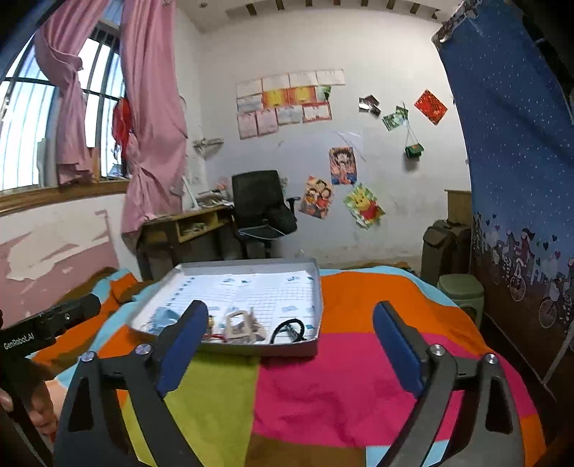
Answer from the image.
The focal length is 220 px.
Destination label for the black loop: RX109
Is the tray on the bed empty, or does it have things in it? It has things in it.
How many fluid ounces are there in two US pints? Two US pints are 32 US fluid ounces.
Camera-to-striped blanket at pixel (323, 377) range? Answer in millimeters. 243
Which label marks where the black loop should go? The black loop should go to the place labelled RX109.
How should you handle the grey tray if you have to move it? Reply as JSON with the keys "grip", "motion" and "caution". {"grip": "hold the rim firmly", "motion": "lift slowly and keep it level", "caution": "the loose items inside could slide or spill"}
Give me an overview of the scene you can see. You are in a bedroom with a bed covered by a brightly coloured blanket, and a shallow grey tray holding small items rests on it. Behind the bed are a desk, a black office chair and a white wall with papers and pictures on it. Pink curtains hang by a window on the left, and a dark blue patterned fabric hangs on the right.
